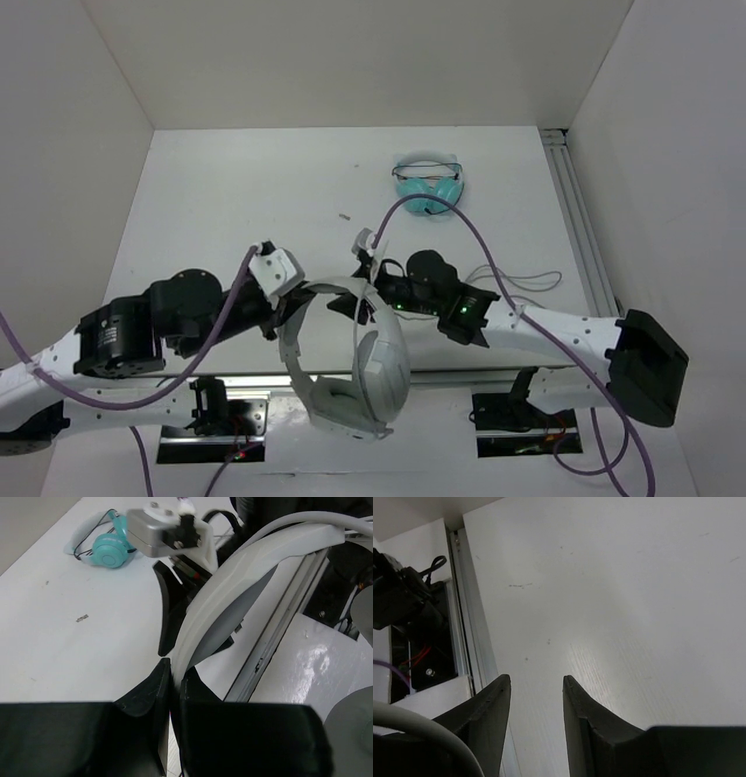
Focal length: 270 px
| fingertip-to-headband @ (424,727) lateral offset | left 22mm |
